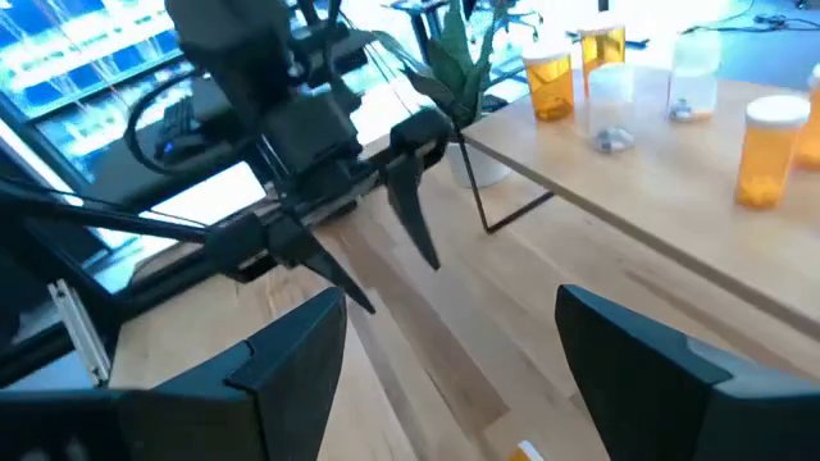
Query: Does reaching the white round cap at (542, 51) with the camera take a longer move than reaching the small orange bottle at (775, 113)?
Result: yes
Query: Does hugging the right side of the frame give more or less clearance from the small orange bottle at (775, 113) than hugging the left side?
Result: less
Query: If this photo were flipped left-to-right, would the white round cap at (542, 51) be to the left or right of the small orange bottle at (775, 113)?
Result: right
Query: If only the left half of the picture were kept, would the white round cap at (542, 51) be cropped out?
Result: yes
